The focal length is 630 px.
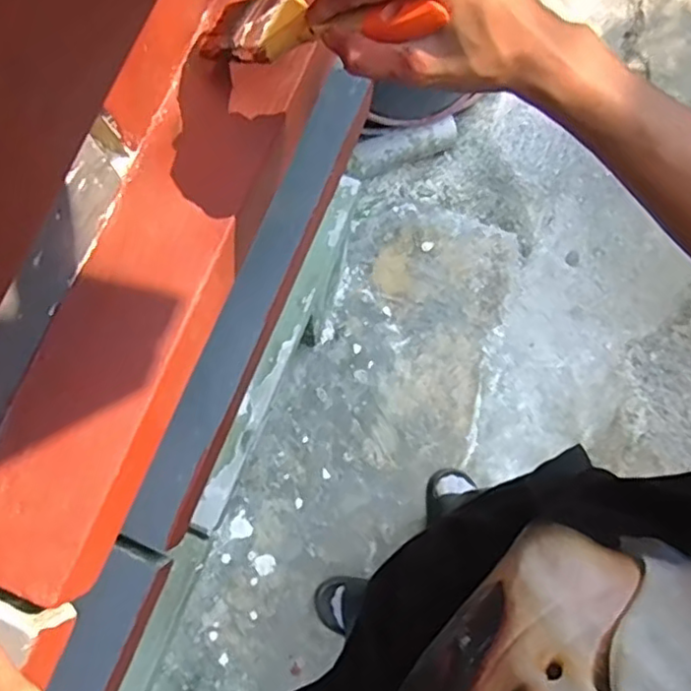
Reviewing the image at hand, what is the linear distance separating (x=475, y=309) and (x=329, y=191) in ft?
2.723

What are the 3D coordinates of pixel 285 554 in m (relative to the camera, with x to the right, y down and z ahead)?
(-0.134, 0.468, 1.427)

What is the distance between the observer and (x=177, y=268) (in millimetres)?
436

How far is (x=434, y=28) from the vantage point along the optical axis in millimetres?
328

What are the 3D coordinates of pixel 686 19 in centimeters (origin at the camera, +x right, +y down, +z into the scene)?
(90.7, -87.0, 171.9)

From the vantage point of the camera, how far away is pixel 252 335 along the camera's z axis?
0.716 metres

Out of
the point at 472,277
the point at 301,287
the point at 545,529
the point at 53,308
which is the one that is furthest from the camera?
the point at 472,277

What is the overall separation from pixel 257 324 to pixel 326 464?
81.1 cm

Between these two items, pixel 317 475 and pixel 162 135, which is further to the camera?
pixel 317 475

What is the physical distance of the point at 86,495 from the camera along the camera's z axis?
406 mm

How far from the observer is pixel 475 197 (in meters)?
1.626

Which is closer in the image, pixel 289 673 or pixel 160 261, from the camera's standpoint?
pixel 160 261

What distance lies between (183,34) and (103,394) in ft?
0.863

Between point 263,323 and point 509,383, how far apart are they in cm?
95.4

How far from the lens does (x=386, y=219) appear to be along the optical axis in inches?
60.98

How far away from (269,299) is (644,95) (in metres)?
0.455

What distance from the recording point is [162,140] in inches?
17.63

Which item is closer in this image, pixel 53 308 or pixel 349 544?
pixel 53 308

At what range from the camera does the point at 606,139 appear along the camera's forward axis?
367 mm

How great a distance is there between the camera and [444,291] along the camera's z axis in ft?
5.006

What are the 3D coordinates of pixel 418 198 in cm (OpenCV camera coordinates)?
(18.5, -37.3, 160.7)

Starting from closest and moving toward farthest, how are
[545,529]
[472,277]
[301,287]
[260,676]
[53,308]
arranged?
[545,529]
[53,308]
[301,287]
[260,676]
[472,277]

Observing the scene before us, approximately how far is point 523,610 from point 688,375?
1434 mm
